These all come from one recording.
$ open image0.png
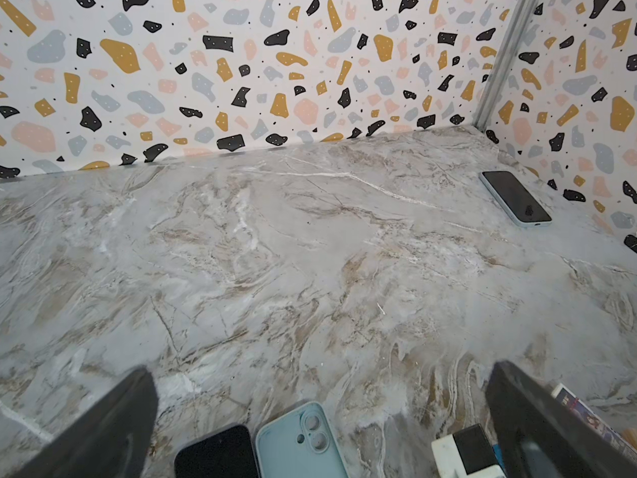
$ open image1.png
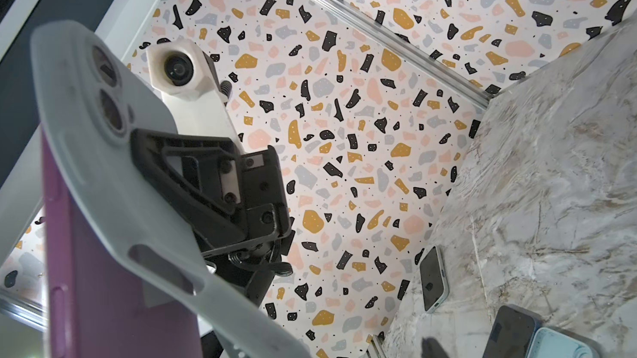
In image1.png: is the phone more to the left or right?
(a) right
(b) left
a
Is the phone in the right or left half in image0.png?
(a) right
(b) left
b
